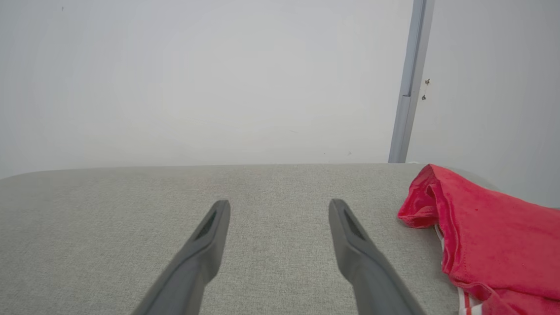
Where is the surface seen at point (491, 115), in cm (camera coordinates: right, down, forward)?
(54.0, -10.9, 62.5)

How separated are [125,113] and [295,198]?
1.795ft

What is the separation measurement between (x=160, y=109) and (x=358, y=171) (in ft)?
1.687

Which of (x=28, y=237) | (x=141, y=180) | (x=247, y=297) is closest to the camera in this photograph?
(x=247, y=297)

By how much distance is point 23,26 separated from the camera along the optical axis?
21.65 inches

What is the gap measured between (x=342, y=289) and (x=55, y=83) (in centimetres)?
81.5

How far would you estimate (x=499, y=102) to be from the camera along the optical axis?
2.003 feet

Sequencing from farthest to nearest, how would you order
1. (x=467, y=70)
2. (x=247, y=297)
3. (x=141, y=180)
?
(x=467, y=70) → (x=141, y=180) → (x=247, y=297)

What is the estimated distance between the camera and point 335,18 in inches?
20.73

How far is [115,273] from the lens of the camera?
24.7cm

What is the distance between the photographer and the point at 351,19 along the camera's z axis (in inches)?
20.72

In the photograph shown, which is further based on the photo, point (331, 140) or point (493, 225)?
point (331, 140)

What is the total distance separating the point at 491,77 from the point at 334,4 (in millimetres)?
422

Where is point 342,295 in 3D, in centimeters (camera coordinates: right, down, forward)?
(5.7, 12.6, 21.8)

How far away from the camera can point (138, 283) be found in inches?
9.27

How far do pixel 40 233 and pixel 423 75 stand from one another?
31.31 inches

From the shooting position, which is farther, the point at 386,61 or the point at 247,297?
the point at 386,61

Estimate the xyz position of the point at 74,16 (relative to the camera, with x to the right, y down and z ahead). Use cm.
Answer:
(-47.2, -32.6, 53.5)

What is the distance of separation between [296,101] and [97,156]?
599 millimetres

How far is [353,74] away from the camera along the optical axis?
0.573m

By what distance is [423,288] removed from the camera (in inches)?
8.65

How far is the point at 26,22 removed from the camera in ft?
1.785

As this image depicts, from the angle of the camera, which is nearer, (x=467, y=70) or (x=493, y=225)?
(x=493, y=225)
